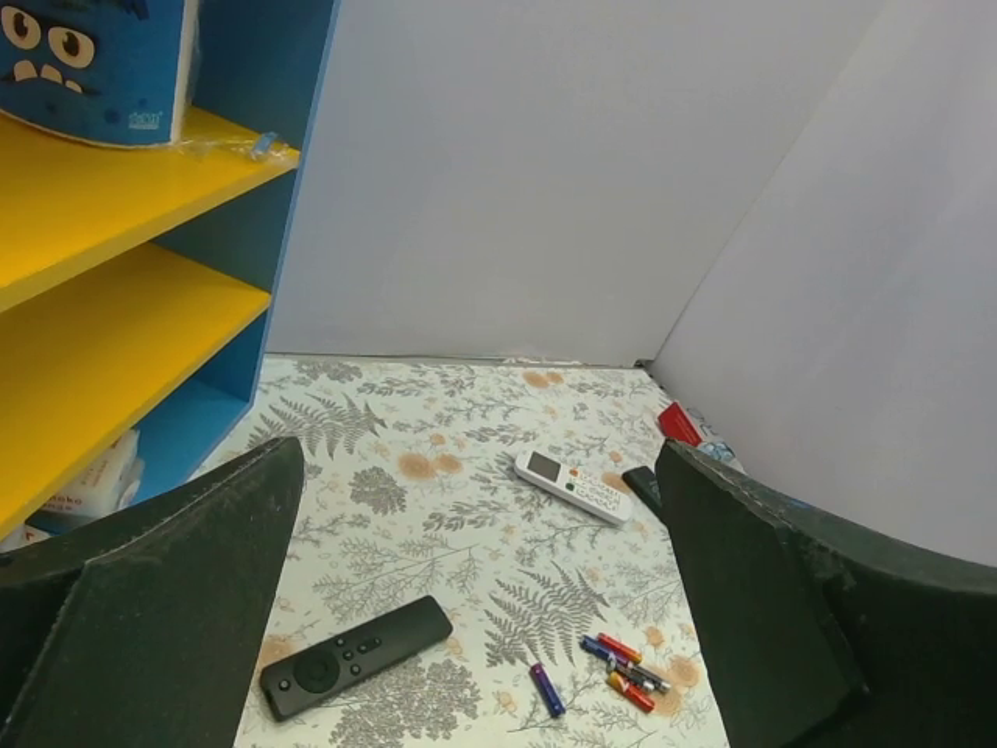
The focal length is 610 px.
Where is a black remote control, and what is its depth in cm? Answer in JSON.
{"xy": [299, 681], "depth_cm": 42.0}
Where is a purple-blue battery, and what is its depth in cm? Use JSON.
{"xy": [546, 686], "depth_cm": 49.2}
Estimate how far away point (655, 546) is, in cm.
69.1
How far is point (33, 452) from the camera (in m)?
0.33
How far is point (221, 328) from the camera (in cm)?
48.2
